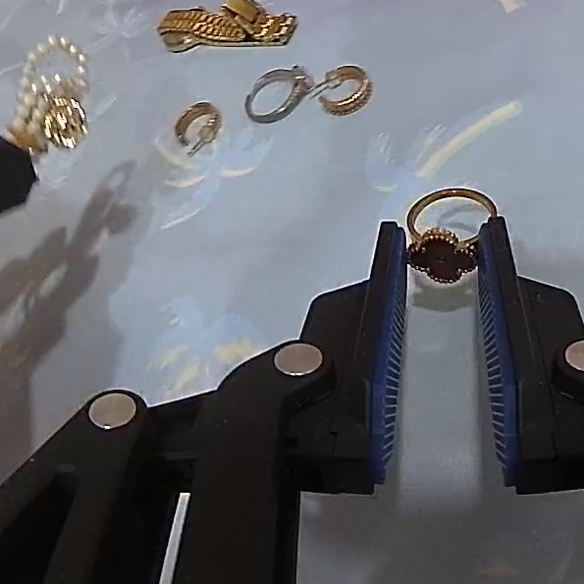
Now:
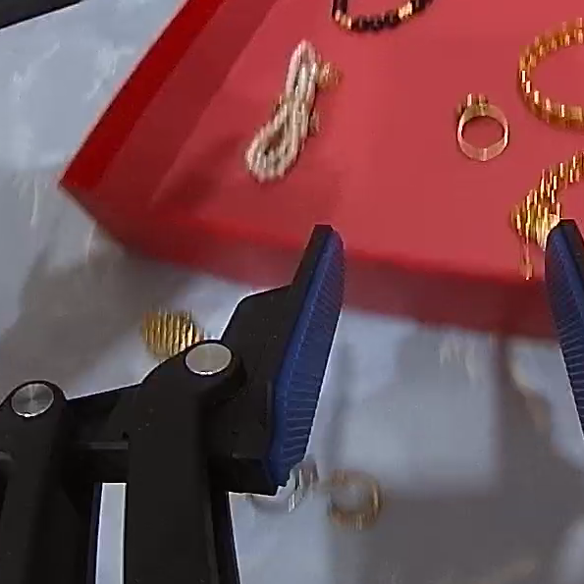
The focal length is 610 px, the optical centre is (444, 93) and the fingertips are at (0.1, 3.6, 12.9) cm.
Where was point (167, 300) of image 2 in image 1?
[183, 11]
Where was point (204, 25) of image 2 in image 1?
out of view
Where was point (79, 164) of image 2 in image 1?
out of view
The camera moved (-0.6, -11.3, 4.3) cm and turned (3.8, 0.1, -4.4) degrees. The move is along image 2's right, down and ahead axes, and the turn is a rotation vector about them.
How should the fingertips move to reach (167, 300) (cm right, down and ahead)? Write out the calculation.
In image 1: (183, 11)
Lens distortion: too large to triangulate
Estimated depth ≈ 21.6 cm
Right of the camera ≈ -11.1 cm
Down from the camera ≈ 8.3 cm
From the fingertips = (right, down, depth) - fingertips = (-11.1, 8.3, 21.6) - (0.1, 3.6, 12.9) = (-11.2, 4.7, 8.7) cm
Between the fingers? no
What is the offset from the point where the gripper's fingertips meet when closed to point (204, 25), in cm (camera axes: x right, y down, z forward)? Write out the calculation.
In image 1: out of view, so can't triangulate
Estimated depth ≈ 28.9 cm
Right of the camera ≈ -12.1 cm
Down from the camera ≈ -3.5 cm
From the fingertips = (right, down, depth) - fingertips = (-12.1, -3.5, 28.9) - (0.1, 3.6, 12.9) = (-12.2, -7.1, 16.0) cm
Between the fingers? no
